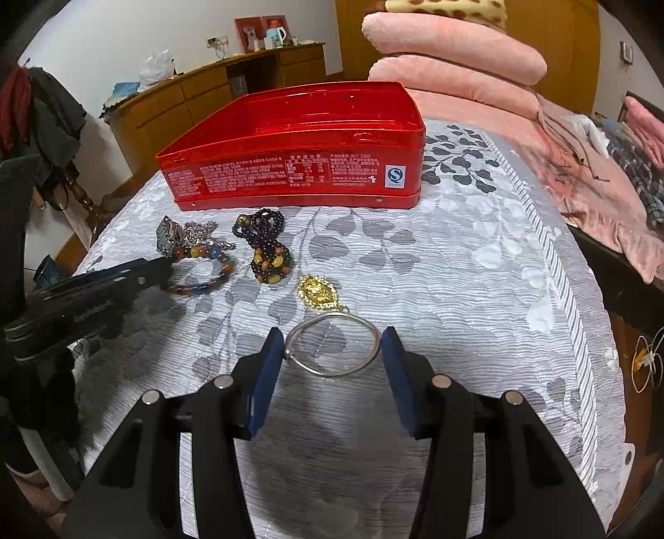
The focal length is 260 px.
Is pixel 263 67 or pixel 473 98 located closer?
pixel 473 98

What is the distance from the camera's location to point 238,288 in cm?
16.4

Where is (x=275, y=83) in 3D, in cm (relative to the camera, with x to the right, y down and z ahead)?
(-51.1, -166.8, 176.1)

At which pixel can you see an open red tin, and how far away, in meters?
[291, 174], 0.189 meters

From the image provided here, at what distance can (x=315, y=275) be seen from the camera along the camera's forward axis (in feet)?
0.542

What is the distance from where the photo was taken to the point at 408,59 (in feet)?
2.020

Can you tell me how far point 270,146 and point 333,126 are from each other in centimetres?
21.3

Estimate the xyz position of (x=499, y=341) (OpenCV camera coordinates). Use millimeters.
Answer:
(97, 41, 122)

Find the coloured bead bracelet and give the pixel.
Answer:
[208,253]

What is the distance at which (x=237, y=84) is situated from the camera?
142.9 centimetres

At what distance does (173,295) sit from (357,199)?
163 mm

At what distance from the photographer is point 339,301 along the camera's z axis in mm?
151

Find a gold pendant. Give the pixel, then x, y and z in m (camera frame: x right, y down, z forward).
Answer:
(318, 292), at (-0.009, 0.012, 0.151)

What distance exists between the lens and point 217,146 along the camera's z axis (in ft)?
0.565

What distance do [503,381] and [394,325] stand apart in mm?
73

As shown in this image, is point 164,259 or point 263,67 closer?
point 164,259

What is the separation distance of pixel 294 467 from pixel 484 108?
37.14 inches

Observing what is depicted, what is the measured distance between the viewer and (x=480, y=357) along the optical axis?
0.388ft

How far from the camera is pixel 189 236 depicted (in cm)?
19.3

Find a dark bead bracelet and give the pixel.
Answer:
(266, 249)

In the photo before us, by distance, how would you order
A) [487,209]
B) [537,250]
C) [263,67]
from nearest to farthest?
[537,250] → [487,209] → [263,67]

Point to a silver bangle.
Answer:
(332, 373)
